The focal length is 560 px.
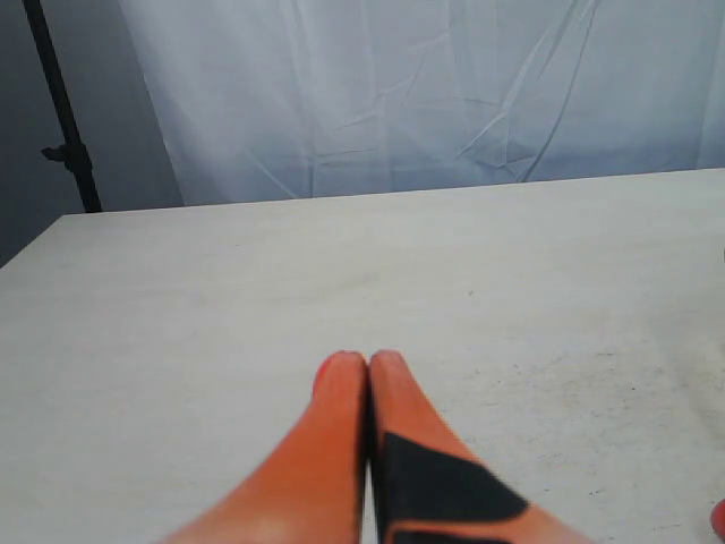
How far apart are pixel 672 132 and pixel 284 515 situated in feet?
2.42

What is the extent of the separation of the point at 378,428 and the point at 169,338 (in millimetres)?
390

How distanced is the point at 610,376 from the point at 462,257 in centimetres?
17.7

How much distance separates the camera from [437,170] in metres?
0.70

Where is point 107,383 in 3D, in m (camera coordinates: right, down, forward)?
(-0.182, 0.098, 0.404)

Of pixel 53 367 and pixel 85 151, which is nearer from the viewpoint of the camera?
pixel 53 367

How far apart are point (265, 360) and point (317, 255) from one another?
152 millimetres

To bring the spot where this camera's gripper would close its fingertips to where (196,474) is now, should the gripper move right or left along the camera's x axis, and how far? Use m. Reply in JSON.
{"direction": "left", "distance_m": 0.098}

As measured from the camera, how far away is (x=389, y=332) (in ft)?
1.41

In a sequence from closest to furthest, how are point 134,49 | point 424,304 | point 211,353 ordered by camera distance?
point 211,353, point 424,304, point 134,49

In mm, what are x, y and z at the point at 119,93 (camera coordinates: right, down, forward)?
(-289, -183, 673)

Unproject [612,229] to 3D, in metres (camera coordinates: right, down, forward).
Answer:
(0.241, -0.017, 0.539)

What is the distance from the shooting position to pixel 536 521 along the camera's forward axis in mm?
62

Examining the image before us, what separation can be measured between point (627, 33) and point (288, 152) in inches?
16.15

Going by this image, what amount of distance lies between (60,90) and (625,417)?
2.114ft

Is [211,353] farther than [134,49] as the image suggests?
No

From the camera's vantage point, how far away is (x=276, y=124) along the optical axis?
0.68 m

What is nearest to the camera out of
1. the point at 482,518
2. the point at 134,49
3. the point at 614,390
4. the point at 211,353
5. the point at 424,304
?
the point at 482,518

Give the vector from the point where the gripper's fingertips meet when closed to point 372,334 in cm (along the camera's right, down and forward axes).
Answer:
(0.7, 3.6, 30.8)

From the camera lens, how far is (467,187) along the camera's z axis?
71.4 cm

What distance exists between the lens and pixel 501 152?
0.69 meters

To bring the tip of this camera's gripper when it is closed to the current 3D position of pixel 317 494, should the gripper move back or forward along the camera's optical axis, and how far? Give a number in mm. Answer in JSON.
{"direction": "back", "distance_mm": 52}

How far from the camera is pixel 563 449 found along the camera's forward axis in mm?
325

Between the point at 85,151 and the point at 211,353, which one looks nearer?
the point at 211,353

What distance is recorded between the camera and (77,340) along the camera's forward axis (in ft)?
1.48

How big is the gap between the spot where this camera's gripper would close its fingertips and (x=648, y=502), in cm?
24.8

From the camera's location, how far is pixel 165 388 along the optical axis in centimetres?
39.5
